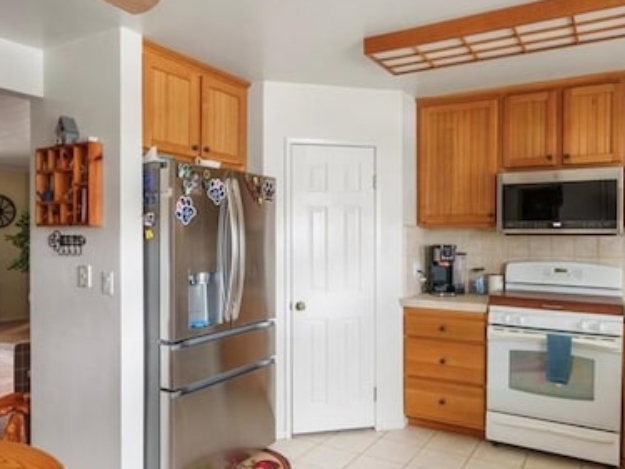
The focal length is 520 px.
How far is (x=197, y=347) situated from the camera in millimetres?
2663

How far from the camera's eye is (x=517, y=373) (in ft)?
10.4

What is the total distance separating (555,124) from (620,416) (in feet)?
5.78

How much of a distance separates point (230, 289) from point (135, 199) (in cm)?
70

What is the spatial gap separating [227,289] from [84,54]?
1.42 m

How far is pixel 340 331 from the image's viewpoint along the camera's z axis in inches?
138

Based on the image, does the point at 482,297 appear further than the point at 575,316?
Yes

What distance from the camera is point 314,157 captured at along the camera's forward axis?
11.4 ft

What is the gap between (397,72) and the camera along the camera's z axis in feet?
9.65

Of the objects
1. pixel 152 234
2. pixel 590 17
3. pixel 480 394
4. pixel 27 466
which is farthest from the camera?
pixel 480 394

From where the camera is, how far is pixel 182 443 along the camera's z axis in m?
2.61

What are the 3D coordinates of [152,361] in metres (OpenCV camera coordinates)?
(-0.80, 0.63, 2.61)

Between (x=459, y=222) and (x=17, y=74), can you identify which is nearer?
(x=17, y=74)

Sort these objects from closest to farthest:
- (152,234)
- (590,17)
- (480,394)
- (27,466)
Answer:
(27,466) < (590,17) < (152,234) < (480,394)

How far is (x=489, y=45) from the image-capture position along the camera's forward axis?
2530 mm

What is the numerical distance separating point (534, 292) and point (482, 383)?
27.9 inches

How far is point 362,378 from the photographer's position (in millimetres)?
3536

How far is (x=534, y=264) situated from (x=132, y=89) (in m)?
2.78

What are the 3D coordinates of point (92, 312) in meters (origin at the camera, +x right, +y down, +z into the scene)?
(-1.11, 0.39, 2.61)

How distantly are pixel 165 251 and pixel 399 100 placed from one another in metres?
1.94

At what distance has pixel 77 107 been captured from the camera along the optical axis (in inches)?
105

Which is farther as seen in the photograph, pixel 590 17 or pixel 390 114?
pixel 390 114

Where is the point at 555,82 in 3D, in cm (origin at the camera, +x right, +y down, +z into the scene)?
(154, -96, 327)
